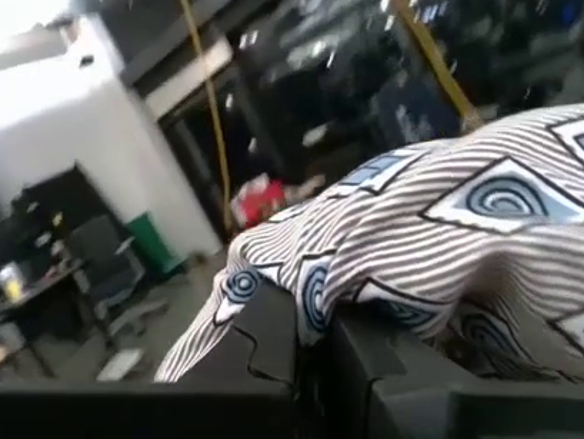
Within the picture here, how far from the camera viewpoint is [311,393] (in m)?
0.090

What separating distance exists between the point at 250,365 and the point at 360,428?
1.7 cm

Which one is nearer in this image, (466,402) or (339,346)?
(466,402)

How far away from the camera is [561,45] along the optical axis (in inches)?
109.15

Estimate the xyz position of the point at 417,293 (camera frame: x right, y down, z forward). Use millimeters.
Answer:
(21, 12, 79)

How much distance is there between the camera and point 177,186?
4.585 metres

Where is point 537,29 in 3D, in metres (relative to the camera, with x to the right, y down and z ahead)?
(1.435, -1.118, 2.814)

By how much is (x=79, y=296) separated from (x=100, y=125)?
5.858ft

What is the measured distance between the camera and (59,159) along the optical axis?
4.399 meters

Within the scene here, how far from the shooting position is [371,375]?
6.2 cm

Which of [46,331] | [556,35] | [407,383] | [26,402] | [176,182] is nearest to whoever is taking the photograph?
[26,402]

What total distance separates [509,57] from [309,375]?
3.286 m

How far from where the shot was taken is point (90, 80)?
452.5cm

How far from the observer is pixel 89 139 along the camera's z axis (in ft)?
14.784

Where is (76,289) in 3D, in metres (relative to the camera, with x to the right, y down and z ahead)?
(-1.856, 0.603, 3.823)

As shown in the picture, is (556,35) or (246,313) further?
(556,35)

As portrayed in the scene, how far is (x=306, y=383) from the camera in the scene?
9.0 centimetres

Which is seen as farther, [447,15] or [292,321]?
[447,15]

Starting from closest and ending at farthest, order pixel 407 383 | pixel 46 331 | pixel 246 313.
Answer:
pixel 407 383 → pixel 246 313 → pixel 46 331

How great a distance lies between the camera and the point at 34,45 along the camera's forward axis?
4.158 meters

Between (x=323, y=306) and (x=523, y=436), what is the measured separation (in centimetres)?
4.8

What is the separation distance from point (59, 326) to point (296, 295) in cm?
425.6

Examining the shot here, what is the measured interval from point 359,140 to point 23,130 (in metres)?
3.249
